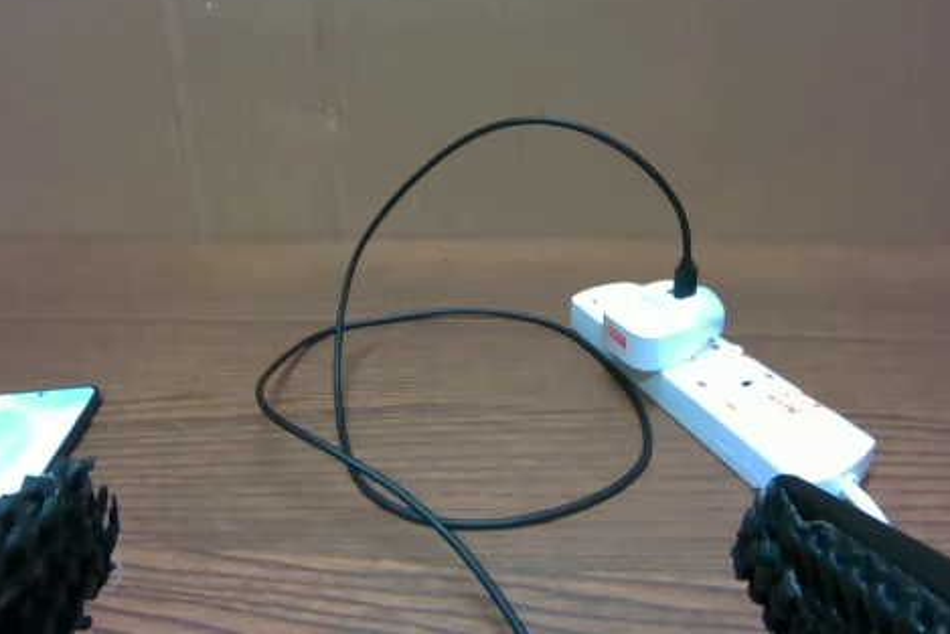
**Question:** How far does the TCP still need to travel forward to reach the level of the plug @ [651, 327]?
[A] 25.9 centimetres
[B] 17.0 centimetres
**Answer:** A

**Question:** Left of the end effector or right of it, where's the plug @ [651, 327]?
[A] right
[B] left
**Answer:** A

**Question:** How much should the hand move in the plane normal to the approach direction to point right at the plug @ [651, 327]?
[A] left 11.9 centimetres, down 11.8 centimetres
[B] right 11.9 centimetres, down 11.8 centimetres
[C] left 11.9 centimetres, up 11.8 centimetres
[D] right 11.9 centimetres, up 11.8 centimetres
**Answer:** B

